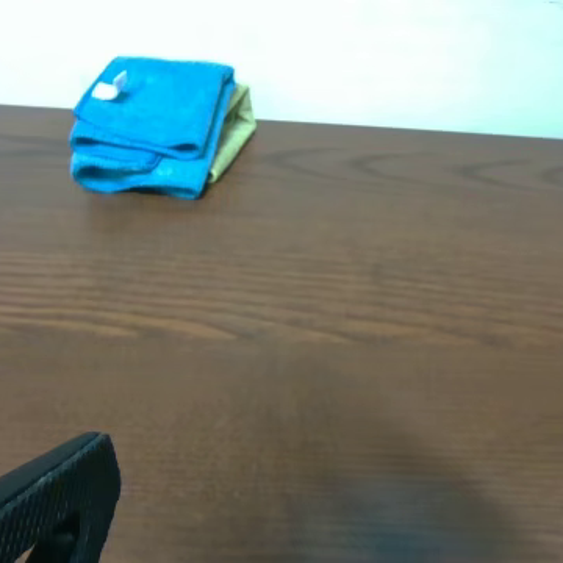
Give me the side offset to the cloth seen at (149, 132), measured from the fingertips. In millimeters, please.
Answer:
170mm to the left
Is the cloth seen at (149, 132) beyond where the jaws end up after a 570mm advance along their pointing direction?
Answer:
no
